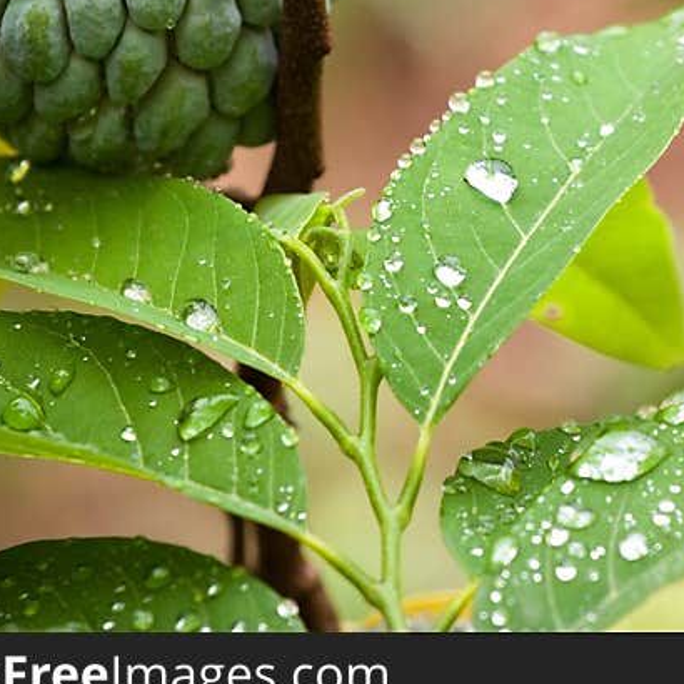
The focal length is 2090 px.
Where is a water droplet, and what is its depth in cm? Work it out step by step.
Position in the image: (619, 456)
Opposite edges: (576, 466), (663, 446)
Span in the image = √((663 − 576)² + (466 − 446)²) = 89 px
Real span ≈ 1.3 cm
Depth = focal length × real span ÷ span in the image = 2090 × 1.3 ÷ 89 = 30.5 cm
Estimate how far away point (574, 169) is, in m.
0.34
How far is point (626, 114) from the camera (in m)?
0.35
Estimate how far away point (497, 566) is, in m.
0.30
